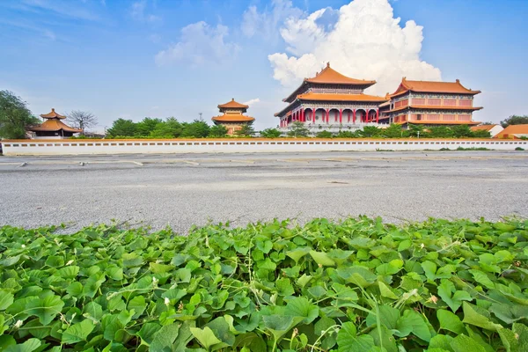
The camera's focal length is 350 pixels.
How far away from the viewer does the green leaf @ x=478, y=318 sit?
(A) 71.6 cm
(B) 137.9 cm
(A)
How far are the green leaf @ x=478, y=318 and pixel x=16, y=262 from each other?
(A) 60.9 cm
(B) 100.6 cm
(B)
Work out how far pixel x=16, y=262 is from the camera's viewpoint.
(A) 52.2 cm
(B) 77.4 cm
(B)
